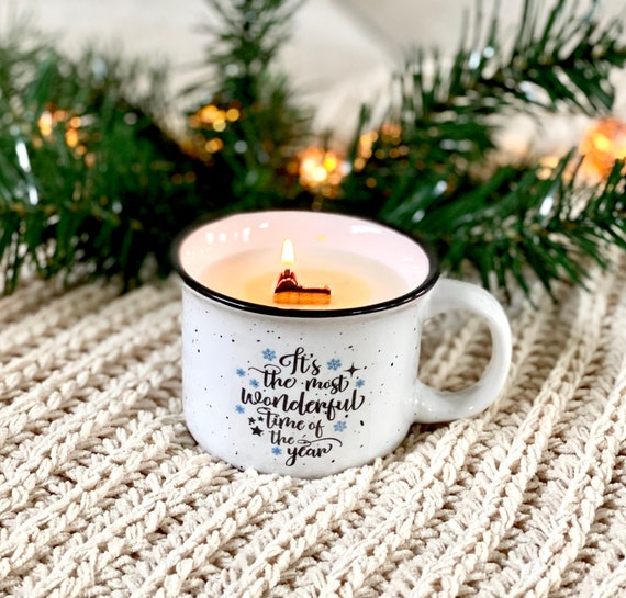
Query: Tell me if the white ceramic mug at 315,350 is wider than 7 centimeters. (yes/no)
Result: Yes.
Query: What's the grasp width for the mug handle at 496,364? Roughly is fine.
Result: ~4 centimeters.
Query: Give me a length estimate for the candle in mug at 310,273. Roughly is fine.
Result: ~8 centimeters.
Query: Measure the black mug rim at 302,311 for me, longest side. Roughly is fine.
Result: ~10 centimeters.
Query: Find the depth of the white ceramic mug at 315,350. Roughly is fine.
Result: ~46 centimeters.
